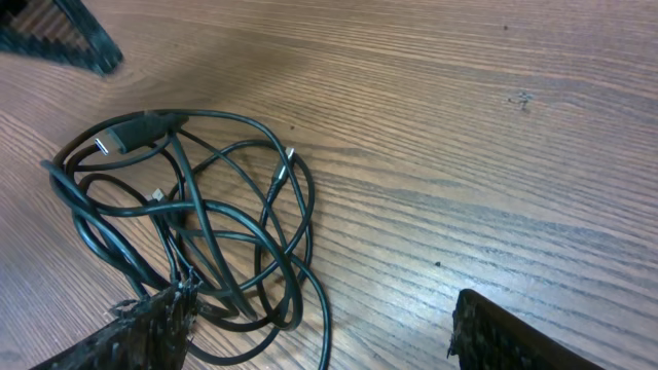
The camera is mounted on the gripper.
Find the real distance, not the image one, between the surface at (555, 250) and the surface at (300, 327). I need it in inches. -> Estimated: 6.5 inches.
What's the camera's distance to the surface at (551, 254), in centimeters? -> It's roughly 19.4 centimeters from the lens.
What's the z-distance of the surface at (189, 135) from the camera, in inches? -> Close to 12.8 inches.
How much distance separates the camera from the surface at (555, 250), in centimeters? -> Roughly 19.4 centimeters from the viewpoint.
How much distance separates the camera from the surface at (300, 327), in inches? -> Maybe 8.7 inches.
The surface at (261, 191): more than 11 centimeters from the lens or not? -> yes
